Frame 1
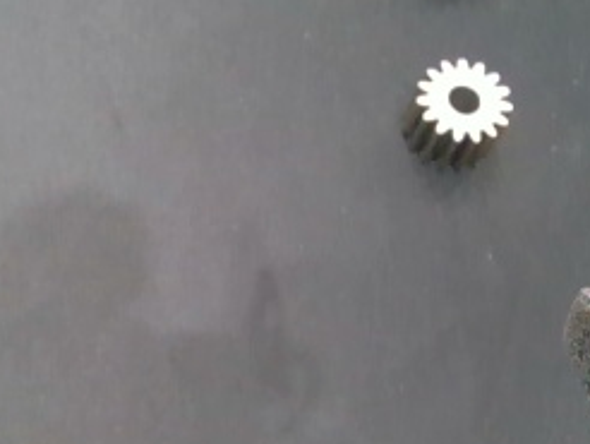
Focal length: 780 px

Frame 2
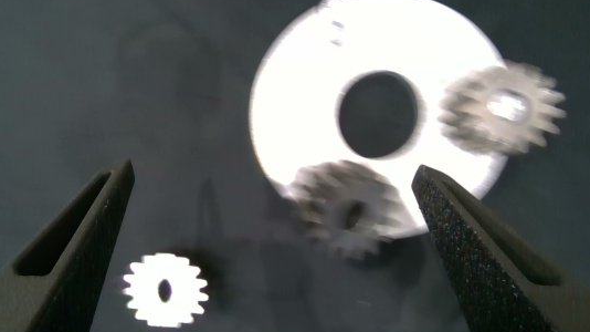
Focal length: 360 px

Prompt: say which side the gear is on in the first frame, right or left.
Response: right

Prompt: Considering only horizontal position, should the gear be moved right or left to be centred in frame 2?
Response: right

